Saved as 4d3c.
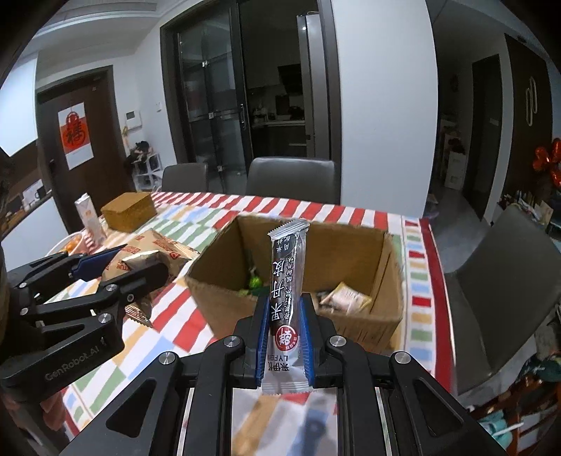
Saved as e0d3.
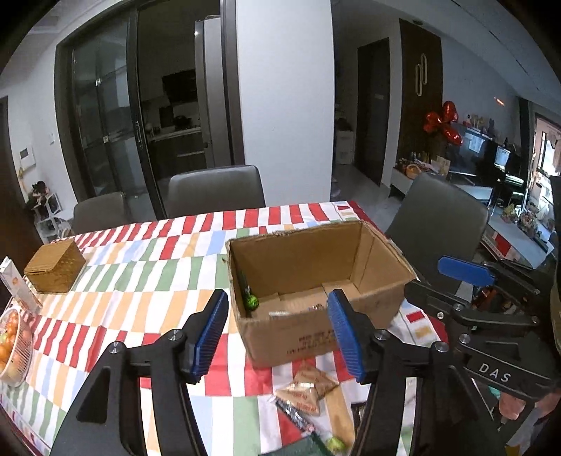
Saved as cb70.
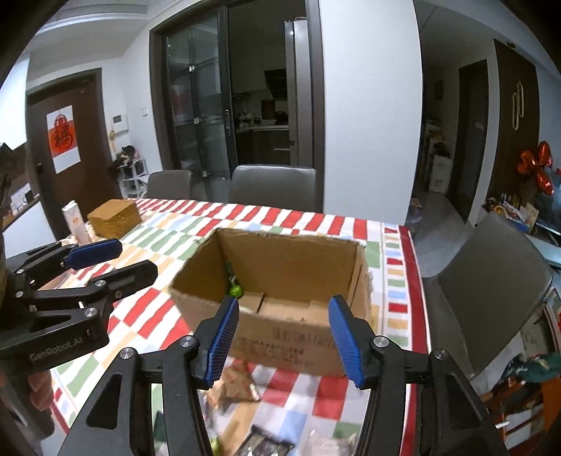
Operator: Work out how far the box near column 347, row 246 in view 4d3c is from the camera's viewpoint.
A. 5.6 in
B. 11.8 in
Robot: B.
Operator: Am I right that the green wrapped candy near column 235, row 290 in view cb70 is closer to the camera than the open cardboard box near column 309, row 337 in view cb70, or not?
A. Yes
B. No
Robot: B.
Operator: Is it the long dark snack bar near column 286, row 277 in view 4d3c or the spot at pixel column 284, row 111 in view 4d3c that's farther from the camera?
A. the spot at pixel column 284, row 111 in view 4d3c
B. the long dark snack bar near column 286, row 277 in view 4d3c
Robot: A.
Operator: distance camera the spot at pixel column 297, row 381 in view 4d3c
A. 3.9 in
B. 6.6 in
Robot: A.
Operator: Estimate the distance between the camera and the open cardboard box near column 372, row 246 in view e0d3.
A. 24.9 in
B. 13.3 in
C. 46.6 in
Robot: B.
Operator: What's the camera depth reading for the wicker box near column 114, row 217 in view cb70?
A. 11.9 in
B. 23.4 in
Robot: B.
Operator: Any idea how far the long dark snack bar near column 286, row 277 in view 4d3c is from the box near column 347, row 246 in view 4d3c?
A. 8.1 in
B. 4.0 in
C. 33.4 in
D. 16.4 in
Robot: A.
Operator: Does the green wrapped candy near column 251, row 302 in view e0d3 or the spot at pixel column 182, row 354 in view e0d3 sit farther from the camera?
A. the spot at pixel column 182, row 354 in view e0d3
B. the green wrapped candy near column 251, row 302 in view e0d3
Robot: B.
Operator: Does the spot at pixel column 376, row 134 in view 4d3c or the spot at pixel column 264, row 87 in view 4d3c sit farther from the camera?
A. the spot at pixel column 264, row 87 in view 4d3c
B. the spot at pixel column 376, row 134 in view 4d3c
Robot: A.
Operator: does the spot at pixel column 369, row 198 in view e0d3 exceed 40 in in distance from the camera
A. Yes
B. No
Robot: A.
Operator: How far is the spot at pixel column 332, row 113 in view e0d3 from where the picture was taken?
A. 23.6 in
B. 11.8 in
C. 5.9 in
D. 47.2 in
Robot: D.
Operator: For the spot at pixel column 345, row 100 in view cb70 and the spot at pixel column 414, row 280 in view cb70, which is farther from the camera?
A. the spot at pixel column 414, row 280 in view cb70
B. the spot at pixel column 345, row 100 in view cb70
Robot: B.
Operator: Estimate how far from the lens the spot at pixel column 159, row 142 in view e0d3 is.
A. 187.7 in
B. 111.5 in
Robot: B.
